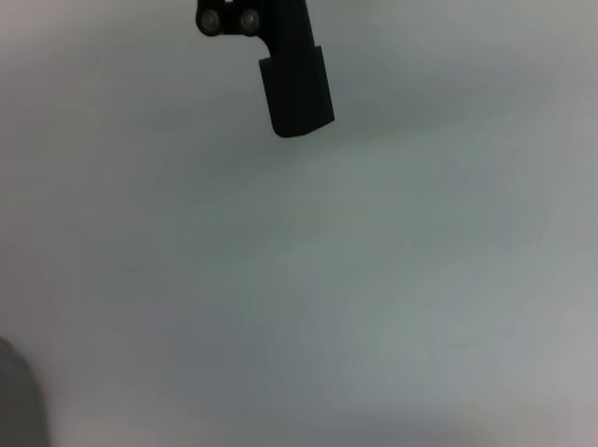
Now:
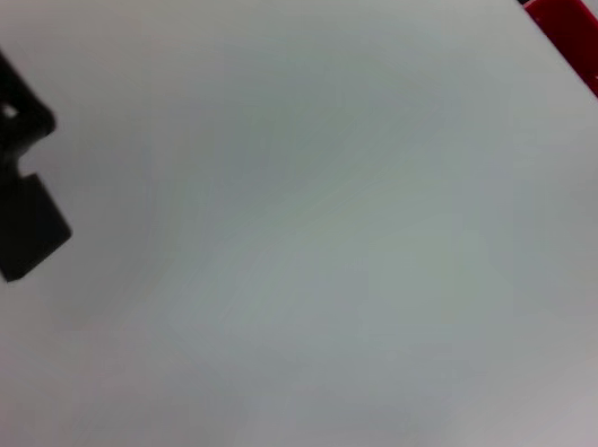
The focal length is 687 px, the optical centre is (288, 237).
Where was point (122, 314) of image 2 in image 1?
[402, 259]
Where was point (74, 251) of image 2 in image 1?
[365, 180]
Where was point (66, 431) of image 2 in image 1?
[308, 362]
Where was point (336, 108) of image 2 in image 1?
out of view
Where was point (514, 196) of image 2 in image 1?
out of view
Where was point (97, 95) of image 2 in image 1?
[432, 36]
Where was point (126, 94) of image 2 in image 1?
[464, 42]
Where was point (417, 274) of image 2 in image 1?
out of view
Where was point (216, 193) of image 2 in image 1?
[543, 165]
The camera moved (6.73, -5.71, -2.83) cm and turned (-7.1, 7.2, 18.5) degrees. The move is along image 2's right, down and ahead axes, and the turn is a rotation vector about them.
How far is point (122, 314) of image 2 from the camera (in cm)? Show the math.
Match in image 1: (402, 259)
Lens distortion: small
Without the rotation = (402, 259) rotated by (7.1, -7.2, -18.5) degrees = (304, 152)
Parallax in x = 304 − 122 = 182 px
Pixels from centre = 304 − 288 = 16 px
Depth = (focal length × move right − pixels from centre × move ahead) ÷ parallax = (687 × 6.73 − 16 × (-2.83)) ÷ 182 = (4623.51 − (-45.28)) ÷ 182 = 4668.79 ÷ 182 = 25.7 cm
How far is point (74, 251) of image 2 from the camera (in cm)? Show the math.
Match in image 1: (365, 180)
Lens distortion: small
Without the rotation = (365, 180) rotated by (7.1, -7.2, -18.5) degrees = (244, 87)
Parallax in x = 244 − 74 = 170 px
Pixels from centre = 244 − 288 = -44 px
Depth = (focal length × move right − pixels from centre × move ahead) ÷ parallax = (687 × 6.73 − (-44) × (-2.83)) ÷ 170 = (4623.51 − 124.52) ÷ 170 = 4498.99 ÷ 170 = 26.5 cm
